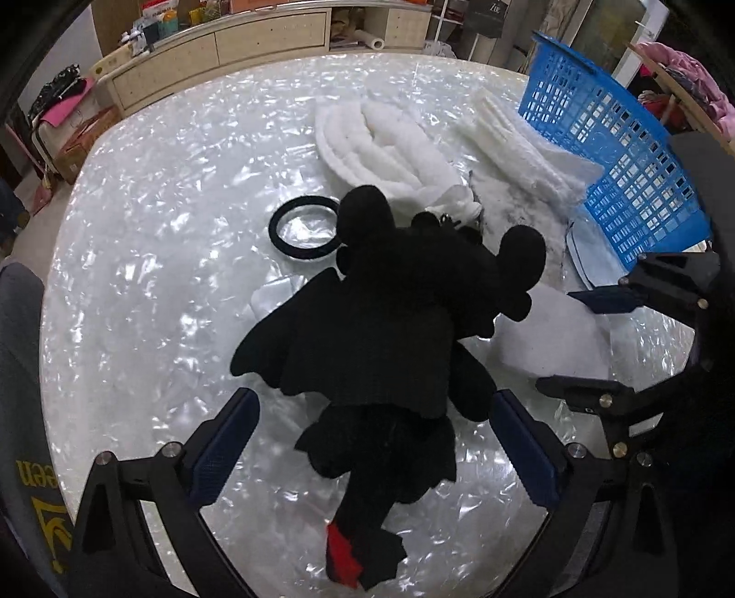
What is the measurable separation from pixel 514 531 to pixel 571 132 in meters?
0.360

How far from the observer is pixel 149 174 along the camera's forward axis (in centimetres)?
19.7

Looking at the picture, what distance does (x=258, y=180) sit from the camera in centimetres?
20.4

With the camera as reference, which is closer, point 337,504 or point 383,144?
point 337,504

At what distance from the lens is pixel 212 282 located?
0.169 m

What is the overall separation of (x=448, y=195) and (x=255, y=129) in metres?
0.207

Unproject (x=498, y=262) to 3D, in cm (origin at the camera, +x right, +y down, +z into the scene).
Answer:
(5.3, -1.9, 10.7)

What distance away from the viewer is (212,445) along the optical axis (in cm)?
7.0

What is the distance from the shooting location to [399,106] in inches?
10.52

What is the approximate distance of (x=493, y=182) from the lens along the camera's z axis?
225 millimetres

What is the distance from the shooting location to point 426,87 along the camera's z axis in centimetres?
29.8

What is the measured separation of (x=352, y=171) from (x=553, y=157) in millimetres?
195

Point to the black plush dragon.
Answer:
(390, 330)

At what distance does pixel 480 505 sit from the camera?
140mm

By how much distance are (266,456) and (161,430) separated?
0.244ft

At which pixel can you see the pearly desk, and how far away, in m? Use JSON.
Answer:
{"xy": [152, 257], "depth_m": 0.169}

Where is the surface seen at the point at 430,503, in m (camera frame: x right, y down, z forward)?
(0.036, 0.119, 0.138)

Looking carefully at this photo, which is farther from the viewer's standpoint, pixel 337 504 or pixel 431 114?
pixel 431 114

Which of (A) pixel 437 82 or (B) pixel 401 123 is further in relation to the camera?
(A) pixel 437 82
